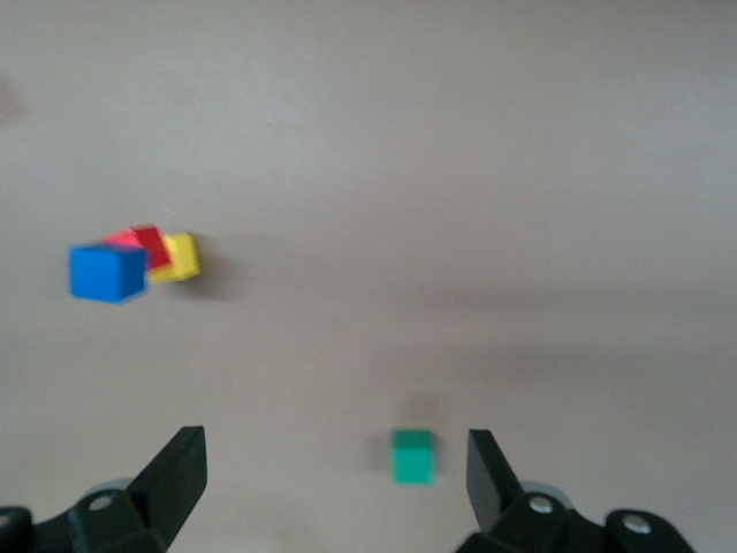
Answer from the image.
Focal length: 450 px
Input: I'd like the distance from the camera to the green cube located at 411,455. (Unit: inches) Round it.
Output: 21
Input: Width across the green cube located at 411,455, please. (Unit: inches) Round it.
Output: 2
